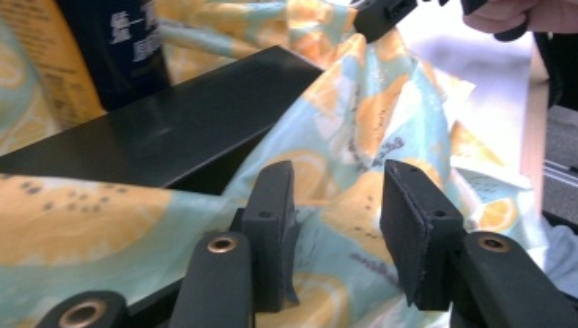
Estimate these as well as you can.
Weighing the point at column 463, row 40 against the point at column 147, row 283 for camera distance, the nearer is the point at column 147, row 283.
Between the point at column 265, row 180 and the point at column 361, row 163, the one that comes first in depth is the point at column 265, row 180.
The depth gap between the point at column 54, row 279 and the farther point at column 178, row 70 is 0.088 metres.
From the viewpoint of this photo, the point at column 248, row 210 is 0.077 metres away.
